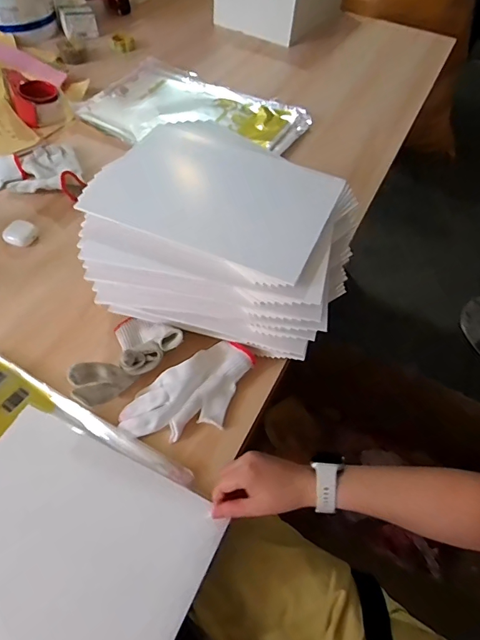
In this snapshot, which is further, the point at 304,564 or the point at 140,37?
the point at 140,37

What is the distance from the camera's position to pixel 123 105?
1010 mm

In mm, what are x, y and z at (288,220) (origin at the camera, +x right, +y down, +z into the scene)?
(75, -152, 656)

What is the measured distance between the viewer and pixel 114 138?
88.2 centimetres

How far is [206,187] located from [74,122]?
45.7 cm

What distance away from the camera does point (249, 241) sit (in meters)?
0.683

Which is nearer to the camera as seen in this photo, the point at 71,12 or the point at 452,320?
the point at 71,12

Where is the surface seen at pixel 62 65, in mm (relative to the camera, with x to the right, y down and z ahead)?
(-428, -613, 1036)

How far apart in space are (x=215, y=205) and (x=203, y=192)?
2.6 centimetres

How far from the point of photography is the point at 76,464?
1.648ft

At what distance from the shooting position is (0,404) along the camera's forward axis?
54.7 cm

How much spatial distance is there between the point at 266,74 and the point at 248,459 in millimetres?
998

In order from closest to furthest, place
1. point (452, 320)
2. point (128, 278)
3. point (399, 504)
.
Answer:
point (399, 504), point (128, 278), point (452, 320)

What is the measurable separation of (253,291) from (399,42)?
3.756ft

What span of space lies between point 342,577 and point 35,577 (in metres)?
0.350

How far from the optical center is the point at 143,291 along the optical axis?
0.529 meters

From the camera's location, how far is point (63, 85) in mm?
983

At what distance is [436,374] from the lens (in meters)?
1.485

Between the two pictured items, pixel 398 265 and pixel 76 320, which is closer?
pixel 76 320

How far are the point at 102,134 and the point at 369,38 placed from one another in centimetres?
90.2

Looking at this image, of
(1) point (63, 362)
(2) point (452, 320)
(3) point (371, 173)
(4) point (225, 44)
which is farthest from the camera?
(2) point (452, 320)

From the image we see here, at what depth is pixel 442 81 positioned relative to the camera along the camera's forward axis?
2.048m

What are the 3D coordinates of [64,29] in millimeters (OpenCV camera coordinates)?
(-463, -765, 1132)
